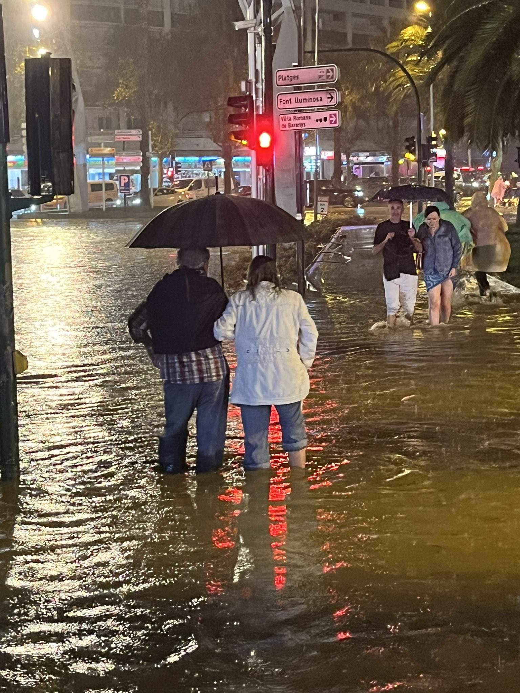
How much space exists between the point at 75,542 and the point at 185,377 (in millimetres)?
1393

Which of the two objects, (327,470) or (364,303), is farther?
(364,303)

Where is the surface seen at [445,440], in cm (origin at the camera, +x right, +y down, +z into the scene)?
(138, 70, 816)

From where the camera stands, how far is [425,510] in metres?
6.44

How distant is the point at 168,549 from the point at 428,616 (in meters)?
1.64

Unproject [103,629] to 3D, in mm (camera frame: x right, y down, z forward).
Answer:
(-687, 1241, 4770)

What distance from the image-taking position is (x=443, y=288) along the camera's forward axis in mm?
13812

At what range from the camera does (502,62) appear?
2008 centimetres

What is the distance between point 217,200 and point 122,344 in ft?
21.2

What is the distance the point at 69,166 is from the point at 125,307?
392 inches

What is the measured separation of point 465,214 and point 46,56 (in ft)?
33.7

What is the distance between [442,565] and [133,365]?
684 cm

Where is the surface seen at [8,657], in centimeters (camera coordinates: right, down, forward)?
(-104, 129, 451)

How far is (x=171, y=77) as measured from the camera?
188 ft

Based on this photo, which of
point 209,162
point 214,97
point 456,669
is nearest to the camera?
point 456,669

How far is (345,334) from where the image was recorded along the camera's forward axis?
45.4ft

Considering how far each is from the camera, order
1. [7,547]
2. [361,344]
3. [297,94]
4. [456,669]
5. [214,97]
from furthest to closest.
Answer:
[214,97]
[297,94]
[361,344]
[7,547]
[456,669]

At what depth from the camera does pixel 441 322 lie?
14.3m

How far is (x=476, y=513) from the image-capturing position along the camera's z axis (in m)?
6.35

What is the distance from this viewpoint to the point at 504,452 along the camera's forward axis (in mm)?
7746

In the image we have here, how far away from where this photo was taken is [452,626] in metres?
4.69

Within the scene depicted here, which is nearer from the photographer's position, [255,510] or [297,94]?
[255,510]

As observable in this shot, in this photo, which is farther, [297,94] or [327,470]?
[297,94]
